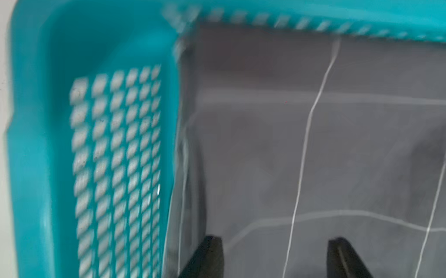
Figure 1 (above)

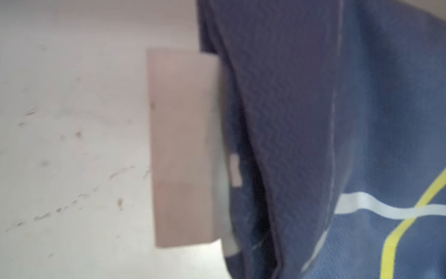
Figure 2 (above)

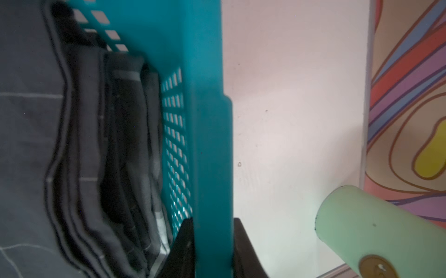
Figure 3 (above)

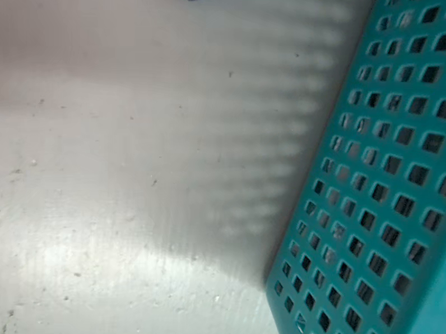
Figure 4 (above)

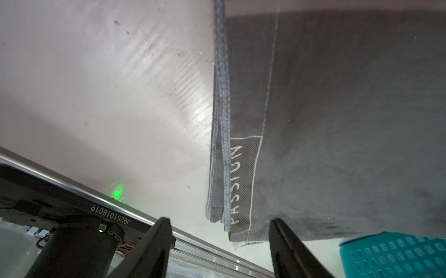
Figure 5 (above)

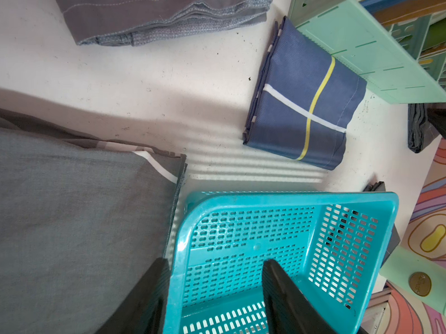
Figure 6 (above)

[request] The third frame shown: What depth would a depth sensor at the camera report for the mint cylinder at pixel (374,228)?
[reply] About 19cm.
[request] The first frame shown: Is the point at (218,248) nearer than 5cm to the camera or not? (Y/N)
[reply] N
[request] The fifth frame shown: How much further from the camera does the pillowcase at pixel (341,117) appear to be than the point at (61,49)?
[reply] Close to 2cm.
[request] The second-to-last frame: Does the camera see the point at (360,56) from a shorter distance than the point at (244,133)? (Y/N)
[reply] Y
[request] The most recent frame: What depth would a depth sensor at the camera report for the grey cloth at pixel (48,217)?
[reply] The depth is 16cm.
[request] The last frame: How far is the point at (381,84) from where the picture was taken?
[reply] The camera is 34cm from the point at (381,84).
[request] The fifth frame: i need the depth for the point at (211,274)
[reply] Depth: 35cm.
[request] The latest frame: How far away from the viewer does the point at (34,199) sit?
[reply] Around 16cm.
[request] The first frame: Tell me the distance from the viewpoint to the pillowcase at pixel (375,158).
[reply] Approximately 16cm.
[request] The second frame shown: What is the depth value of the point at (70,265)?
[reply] That's 26cm.
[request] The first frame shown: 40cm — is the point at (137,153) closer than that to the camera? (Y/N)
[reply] Y
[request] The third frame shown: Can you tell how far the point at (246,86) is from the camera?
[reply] Somewhere near 19cm.
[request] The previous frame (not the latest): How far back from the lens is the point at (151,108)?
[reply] It's 11cm away.
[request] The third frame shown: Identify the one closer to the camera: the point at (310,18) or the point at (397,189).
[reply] the point at (310,18)
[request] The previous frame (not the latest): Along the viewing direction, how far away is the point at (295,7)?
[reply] About 7cm from the camera.
